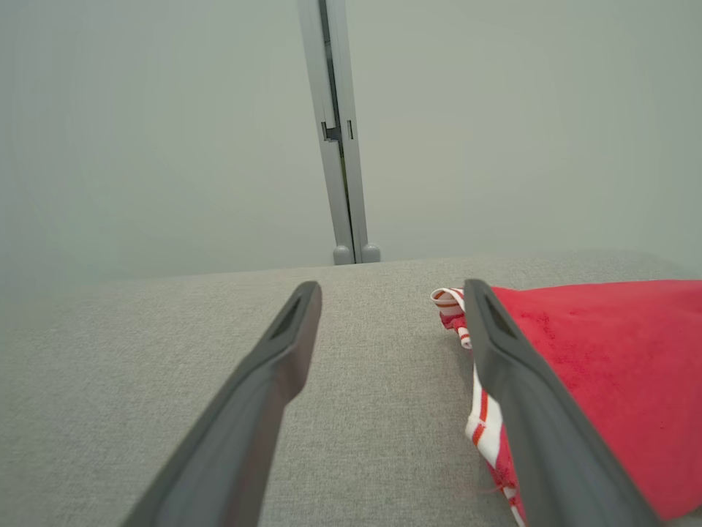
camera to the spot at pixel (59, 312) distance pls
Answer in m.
Around 0.44m.
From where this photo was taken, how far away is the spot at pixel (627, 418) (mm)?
Close to 161mm.
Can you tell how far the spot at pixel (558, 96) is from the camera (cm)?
63cm.
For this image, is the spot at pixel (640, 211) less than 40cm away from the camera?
no
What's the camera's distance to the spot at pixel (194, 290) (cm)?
About 45cm from the camera.
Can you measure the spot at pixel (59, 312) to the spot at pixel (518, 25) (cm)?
About 79cm, straight-line.
